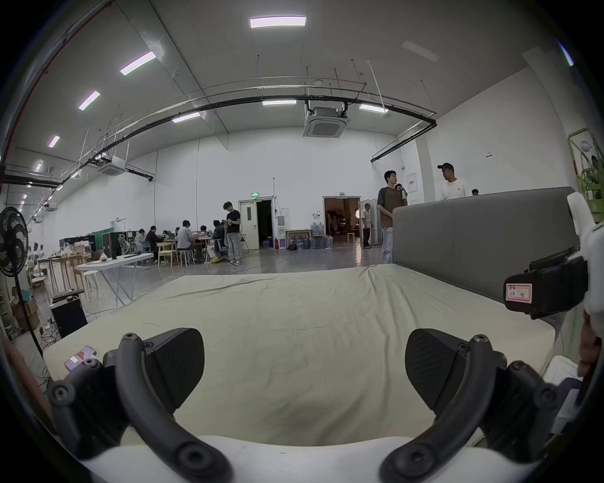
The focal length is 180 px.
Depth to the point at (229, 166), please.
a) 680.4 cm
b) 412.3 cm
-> a
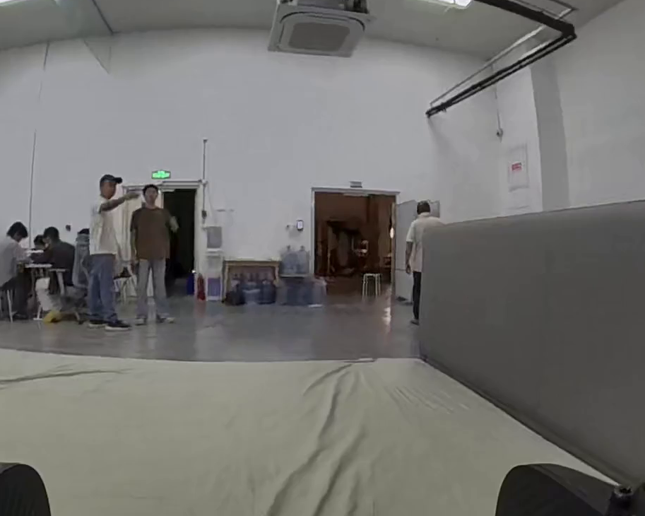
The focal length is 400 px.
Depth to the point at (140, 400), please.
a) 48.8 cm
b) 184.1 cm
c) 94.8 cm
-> c
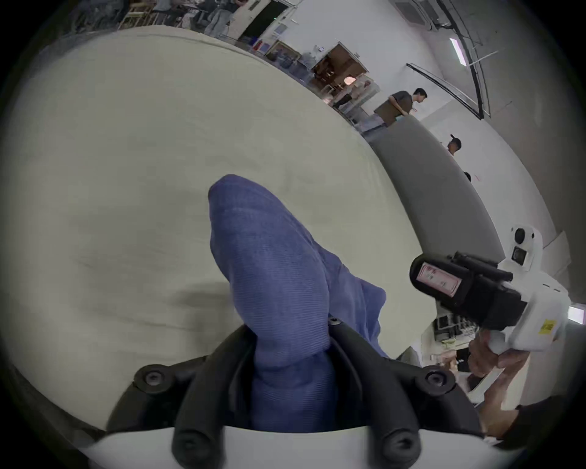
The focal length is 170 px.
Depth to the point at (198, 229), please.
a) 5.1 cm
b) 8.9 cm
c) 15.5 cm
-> c
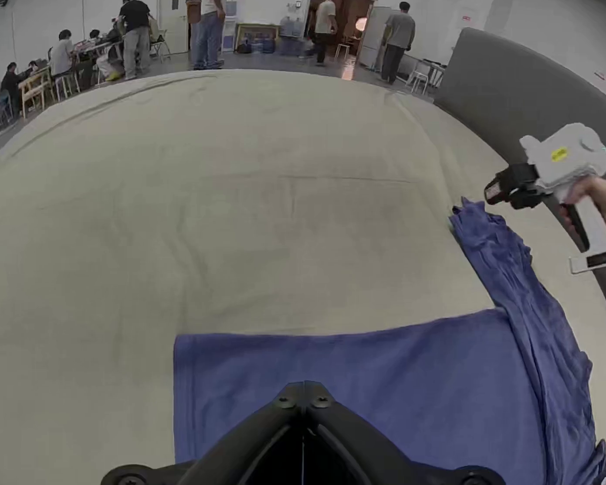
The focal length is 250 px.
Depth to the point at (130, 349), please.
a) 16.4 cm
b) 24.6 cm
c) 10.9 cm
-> a
